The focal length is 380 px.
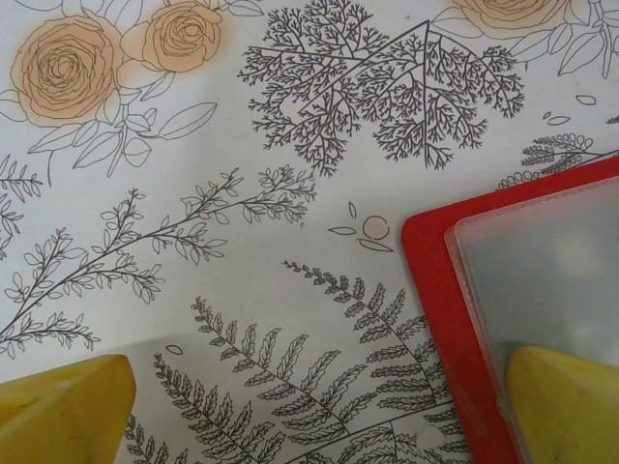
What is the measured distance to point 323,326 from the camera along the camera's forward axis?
0.106m

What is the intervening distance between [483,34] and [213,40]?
0.281 ft

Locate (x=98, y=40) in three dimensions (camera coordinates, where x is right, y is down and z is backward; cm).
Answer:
(-7.3, -6.6, -12.7)

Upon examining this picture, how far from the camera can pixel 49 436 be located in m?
0.067

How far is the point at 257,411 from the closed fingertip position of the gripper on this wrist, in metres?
0.025

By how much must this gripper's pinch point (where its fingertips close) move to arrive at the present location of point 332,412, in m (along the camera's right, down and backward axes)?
(0.003, 0.015, -0.009)

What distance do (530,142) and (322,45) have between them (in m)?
0.070

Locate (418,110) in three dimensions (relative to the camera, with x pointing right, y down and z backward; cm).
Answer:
(3.2, -3.7, -11.3)

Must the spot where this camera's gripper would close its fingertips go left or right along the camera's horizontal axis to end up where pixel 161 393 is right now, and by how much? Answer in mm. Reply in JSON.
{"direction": "left", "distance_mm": 45}

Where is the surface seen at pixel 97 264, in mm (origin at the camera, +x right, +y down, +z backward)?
(-66, 10, -115)

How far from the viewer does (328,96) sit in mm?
116

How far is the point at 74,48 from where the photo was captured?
127 millimetres

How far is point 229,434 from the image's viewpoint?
0.104 metres

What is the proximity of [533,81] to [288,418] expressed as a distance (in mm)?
121

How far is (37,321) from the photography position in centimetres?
11.4

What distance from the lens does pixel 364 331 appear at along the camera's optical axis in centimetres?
10.5

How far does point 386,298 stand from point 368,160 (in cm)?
4.0

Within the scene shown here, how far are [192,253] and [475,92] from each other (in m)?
0.098

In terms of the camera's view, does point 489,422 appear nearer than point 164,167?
Yes

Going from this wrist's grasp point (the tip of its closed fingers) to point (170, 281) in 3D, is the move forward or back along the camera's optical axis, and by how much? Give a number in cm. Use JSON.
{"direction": "forward", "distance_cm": 1.8}

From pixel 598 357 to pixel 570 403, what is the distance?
36 millimetres

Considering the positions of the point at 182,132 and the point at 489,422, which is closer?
the point at 489,422

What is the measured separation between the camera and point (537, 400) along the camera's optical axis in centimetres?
8.2

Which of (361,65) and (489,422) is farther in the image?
(361,65)

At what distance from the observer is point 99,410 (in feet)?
0.268
